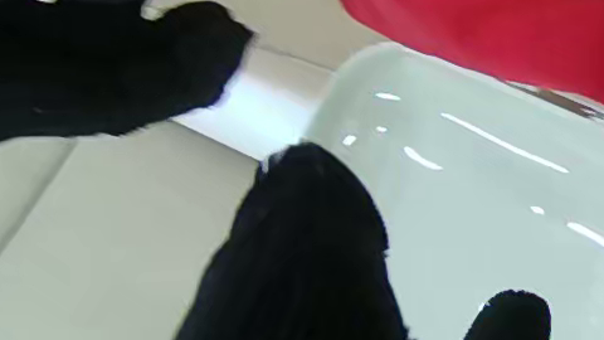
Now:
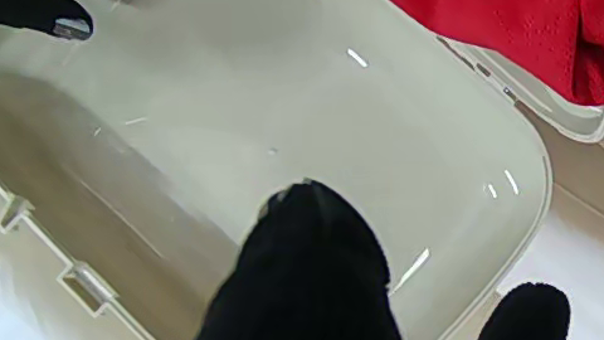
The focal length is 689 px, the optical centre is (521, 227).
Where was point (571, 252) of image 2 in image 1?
out of view
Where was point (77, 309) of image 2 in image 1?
out of view
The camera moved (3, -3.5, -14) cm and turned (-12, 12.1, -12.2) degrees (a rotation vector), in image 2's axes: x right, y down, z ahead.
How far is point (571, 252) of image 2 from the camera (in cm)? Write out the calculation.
Same point in image 1: out of view, so can't triangulate
Estimated depth ≈ 52.2 cm
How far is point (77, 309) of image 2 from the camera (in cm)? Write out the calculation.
Same point in image 1: out of view, so can't triangulate
Estimated depth ≈ 44.7 cm
